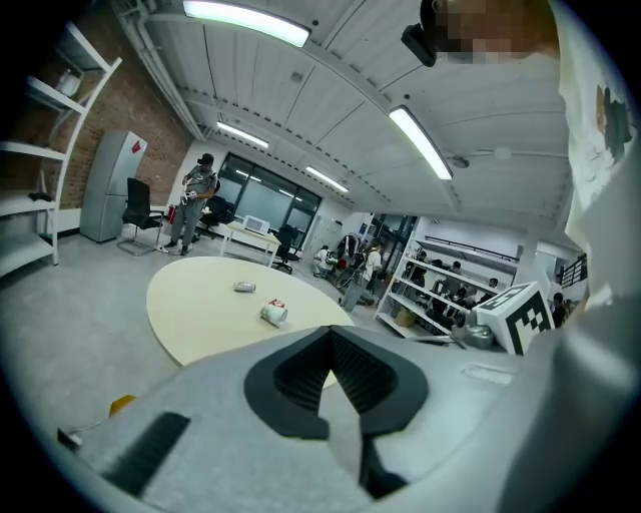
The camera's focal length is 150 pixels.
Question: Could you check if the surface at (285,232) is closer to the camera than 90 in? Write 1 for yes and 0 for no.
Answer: 0

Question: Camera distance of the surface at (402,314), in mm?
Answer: about 2572 mm

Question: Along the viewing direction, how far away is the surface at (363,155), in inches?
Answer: about 98.5 in

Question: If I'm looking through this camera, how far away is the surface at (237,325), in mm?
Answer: about 440 mm

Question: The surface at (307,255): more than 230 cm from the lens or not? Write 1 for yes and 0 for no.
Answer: 1

